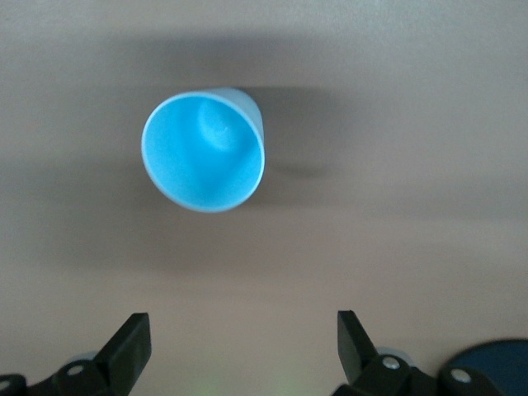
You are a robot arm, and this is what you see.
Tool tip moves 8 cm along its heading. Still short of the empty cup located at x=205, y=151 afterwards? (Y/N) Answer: Y
